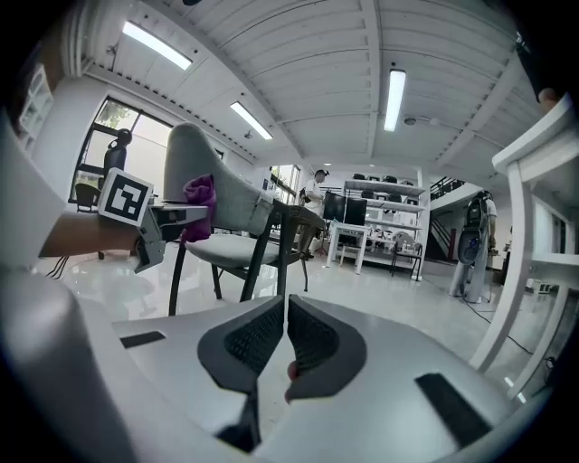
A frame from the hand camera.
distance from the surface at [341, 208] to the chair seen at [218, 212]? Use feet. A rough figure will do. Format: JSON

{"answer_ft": 7}

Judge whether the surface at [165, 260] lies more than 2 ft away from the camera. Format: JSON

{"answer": true}

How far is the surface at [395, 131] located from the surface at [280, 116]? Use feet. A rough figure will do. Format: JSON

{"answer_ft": 8}

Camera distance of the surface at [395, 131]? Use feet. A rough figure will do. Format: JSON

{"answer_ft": 7}

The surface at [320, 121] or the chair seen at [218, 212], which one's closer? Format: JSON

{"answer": "chair seen at [218, 212]"}

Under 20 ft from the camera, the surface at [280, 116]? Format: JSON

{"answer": true}

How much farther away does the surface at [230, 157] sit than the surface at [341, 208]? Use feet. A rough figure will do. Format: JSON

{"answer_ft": 5}

